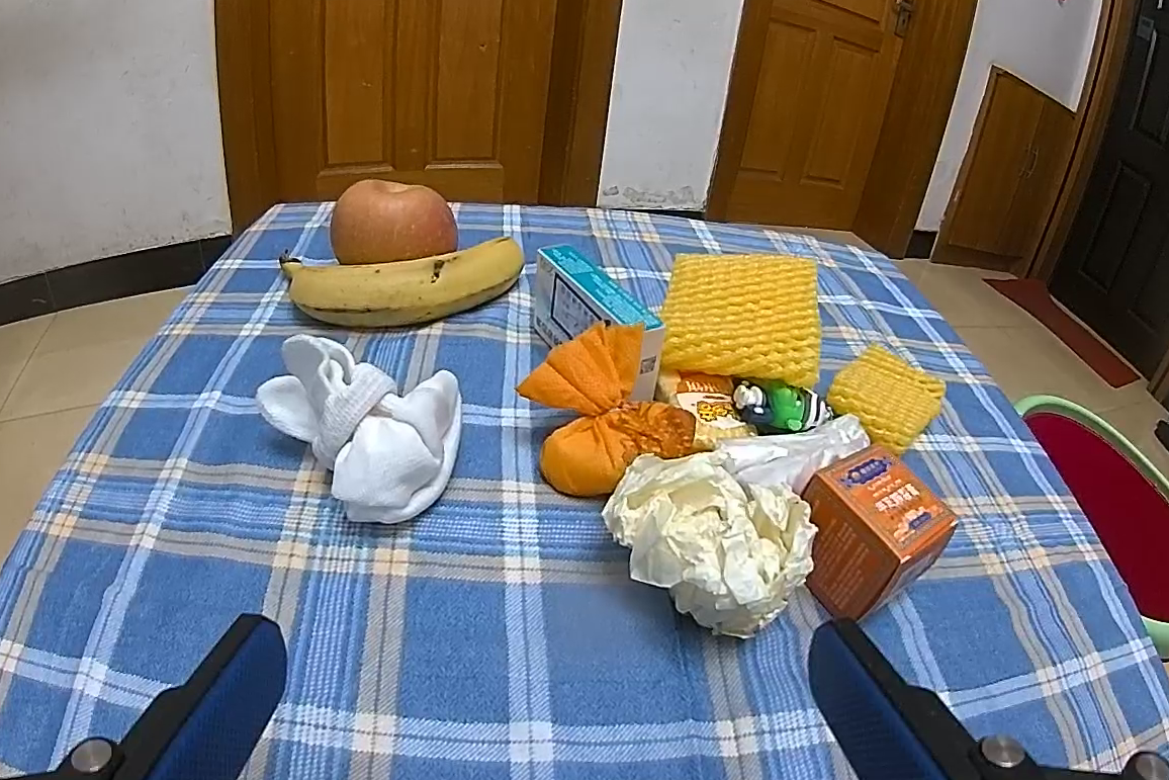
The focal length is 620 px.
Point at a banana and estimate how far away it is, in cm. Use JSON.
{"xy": [421, 290], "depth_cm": 31.7}
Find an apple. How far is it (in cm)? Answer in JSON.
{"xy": [382, 222], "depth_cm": 32.4}
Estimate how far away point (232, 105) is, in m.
1.195
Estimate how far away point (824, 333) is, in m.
0.376
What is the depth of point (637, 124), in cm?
153.1
